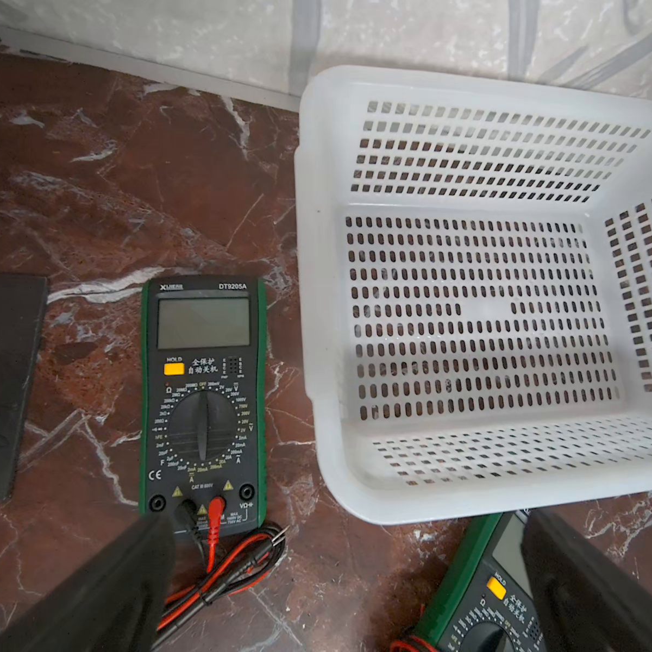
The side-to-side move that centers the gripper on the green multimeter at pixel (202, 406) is 9.8 cm to the left.
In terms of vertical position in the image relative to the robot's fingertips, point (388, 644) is further down.
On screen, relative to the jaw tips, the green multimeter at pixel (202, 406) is higher.
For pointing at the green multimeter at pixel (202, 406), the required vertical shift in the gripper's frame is down.
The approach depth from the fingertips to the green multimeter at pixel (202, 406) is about 13.6 cm.
